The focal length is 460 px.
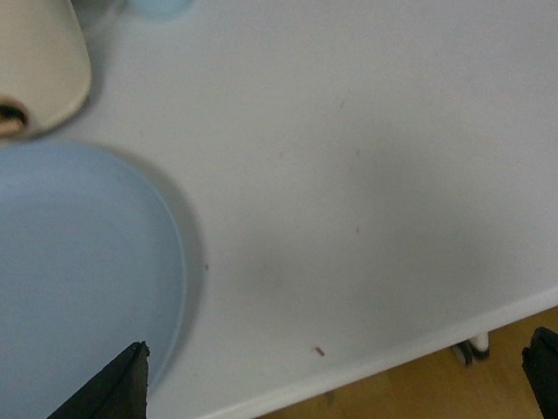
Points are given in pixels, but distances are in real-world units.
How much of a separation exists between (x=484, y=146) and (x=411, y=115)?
59 millimetres

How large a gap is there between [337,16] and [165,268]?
0.883 ft

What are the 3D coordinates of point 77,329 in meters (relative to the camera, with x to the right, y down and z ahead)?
(-0.127, 0.075, 0.285)

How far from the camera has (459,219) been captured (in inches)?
12.35

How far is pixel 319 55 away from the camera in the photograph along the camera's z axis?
0.394 meters

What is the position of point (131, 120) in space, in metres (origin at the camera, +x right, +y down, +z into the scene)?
(-0.115, -0.069, 0.365)

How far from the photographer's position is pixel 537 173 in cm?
32.8

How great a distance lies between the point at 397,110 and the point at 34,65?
0.845 feet

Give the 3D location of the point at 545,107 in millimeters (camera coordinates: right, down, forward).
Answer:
(204, -78, 357)

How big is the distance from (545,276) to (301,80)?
0.230 meters

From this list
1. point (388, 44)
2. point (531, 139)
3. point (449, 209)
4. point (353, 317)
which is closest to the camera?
point (353, 317)

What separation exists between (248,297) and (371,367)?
8.7cm

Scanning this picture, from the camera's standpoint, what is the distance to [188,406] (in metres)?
0.264

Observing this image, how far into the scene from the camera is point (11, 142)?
1.096 ft

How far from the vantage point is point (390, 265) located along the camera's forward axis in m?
0.301

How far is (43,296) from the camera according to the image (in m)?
0.296

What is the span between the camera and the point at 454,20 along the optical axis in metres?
0.408

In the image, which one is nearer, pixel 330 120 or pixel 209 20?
pixel 330 120

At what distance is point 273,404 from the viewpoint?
0.265 m

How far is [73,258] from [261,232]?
127 mm

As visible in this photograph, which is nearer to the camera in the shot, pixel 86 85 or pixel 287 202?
pixel 287 202

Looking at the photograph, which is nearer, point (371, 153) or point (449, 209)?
point (449, 209)

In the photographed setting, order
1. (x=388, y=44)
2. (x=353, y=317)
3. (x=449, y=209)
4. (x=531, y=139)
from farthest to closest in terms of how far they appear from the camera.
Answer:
(x=388, y=44), (x=531, y=139), (x=449, y=209), (x=353, y=317)
